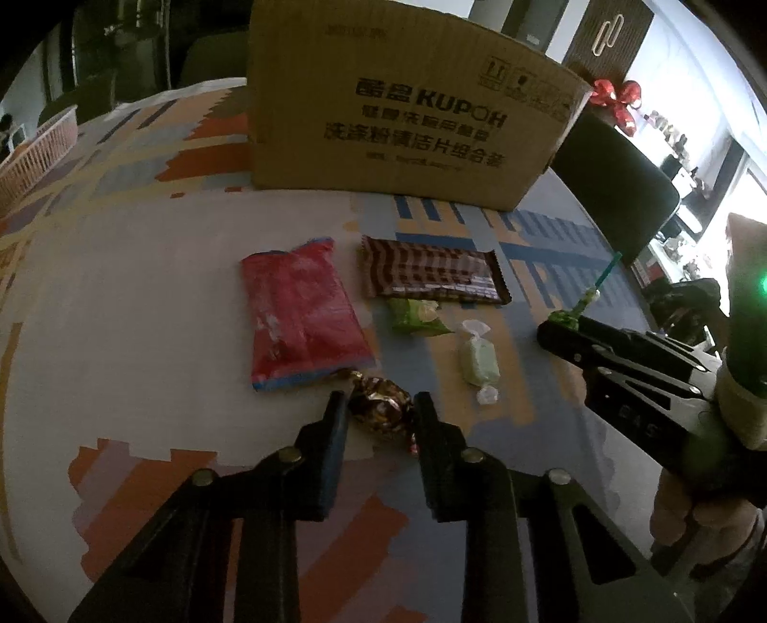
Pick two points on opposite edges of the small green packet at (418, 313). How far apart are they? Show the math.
Physical span ~ 1.7 cm
Endpoints: (417, 334), (420, 300)
Span in the image = sqrt((420 - 417)**2 + (334 - 300)**2) = 34 px
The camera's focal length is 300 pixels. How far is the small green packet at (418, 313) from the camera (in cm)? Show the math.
Depth = focal length * physical span / span in the image = 300 * 1.7 / 34 = 15.0 cm
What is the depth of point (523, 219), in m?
0.25
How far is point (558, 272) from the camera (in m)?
0.22
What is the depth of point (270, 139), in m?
0.16
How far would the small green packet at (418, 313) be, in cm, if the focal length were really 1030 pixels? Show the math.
Depth = focal length * physical span / span in the image = 1030 * 1.7 / 34 = 51.5 cm
